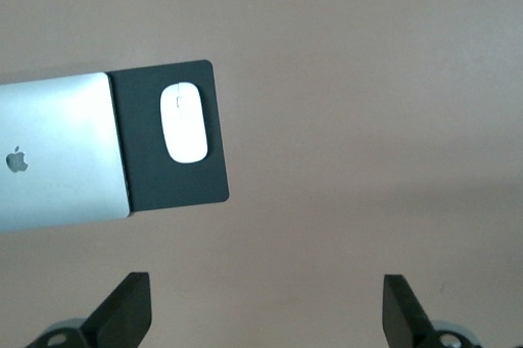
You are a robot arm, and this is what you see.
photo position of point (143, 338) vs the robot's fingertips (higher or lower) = lower
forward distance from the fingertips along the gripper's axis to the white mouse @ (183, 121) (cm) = 40
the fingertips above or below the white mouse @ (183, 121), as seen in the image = below
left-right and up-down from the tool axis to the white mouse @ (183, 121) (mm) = left 144 / up 60
